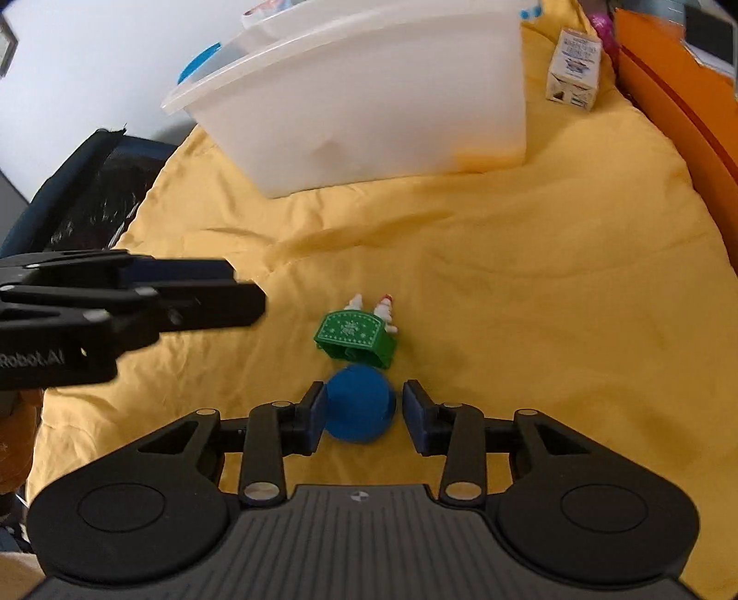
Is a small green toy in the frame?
Yes.

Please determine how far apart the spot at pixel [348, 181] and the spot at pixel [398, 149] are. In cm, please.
5.7 centimetres.

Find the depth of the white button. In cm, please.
I'd need a view that shows the white button, and this one doesn't.

